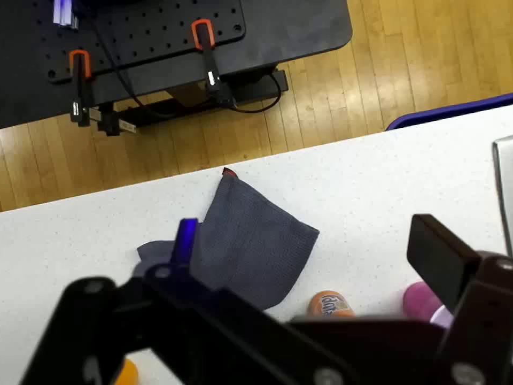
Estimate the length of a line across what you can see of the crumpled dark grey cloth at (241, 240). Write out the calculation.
True span ≈ 15.4 cm
Edges: (203, 222), (302, 269)
Span in the image = √((302 − 203)² + (269 − 222)²) = 110 px
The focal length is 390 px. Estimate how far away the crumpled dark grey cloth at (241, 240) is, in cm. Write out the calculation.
Depth = focal length × true span ÷ span in the image = 390 × 15.4 ÷ 110 = 54.6 cm
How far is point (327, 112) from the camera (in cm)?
149.4
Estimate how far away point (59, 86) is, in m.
0.56
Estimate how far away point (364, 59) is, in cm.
147.1
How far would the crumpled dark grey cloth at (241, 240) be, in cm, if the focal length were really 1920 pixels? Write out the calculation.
Depth = focal length × true span ÷ span in the image = 1920 × 15.4 ÷ 110 = 268.8 cm
